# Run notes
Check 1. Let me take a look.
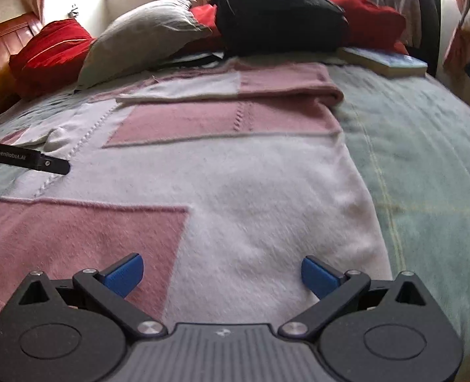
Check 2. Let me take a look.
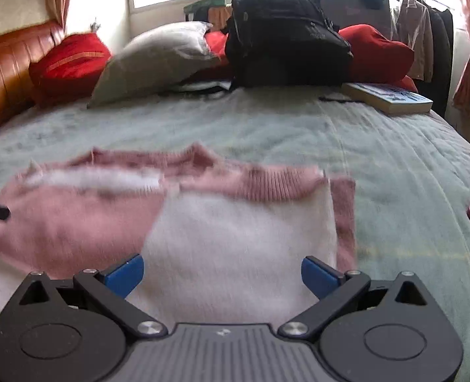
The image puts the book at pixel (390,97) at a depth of 524mm.
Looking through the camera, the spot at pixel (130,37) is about 2145mm away.
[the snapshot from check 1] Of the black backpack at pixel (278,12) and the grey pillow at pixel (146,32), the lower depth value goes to the black backpack.
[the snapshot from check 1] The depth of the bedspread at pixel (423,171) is 209mm.
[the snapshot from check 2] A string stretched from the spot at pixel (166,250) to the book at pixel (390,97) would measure 653mm.
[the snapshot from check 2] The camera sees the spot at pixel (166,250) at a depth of 170mm.
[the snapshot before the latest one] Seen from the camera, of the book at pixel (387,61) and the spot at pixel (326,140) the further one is the book at pixel (387,61).
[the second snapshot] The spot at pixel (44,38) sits 1012mm from the camera.
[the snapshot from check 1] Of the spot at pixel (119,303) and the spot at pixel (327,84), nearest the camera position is the spot at pixel (119,303).
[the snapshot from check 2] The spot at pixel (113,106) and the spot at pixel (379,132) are 684mm apart.
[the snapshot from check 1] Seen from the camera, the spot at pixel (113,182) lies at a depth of 222mm.
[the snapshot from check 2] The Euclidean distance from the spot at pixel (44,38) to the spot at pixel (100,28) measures 772mm.
